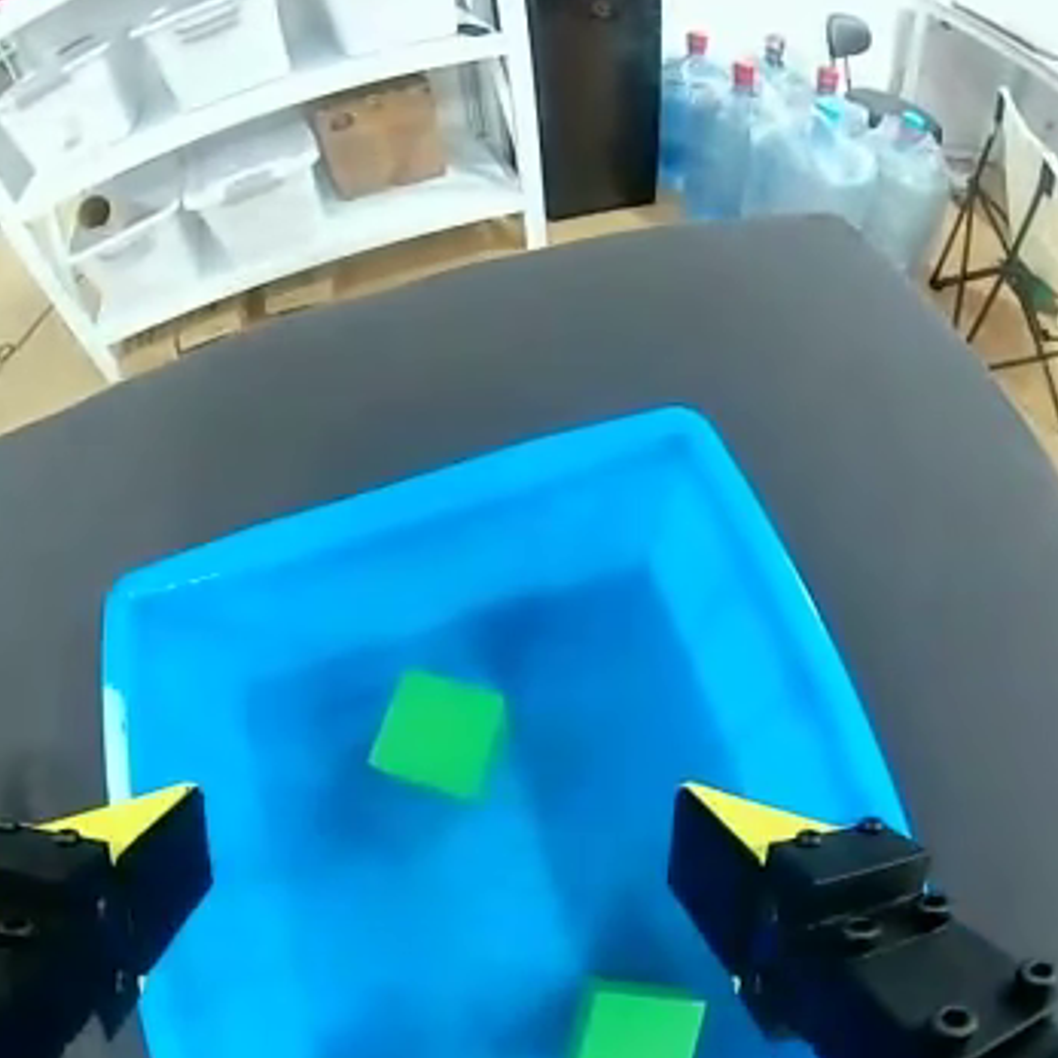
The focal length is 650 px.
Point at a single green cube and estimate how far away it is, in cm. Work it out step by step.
Position in the image: (437, 733)
Opposite edges: (384, 715), (497, 752)
Size in pixels = √((497 - 384)² + (752 - 715)²) = 119 px
True size ≈ 3.2 cm
Depth = focal length · true size / size in pixels = 650 · 3.2 / 119 = 17.5 cm
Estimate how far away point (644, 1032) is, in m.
0.121
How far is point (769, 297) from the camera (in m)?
0.276
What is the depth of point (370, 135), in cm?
119.7
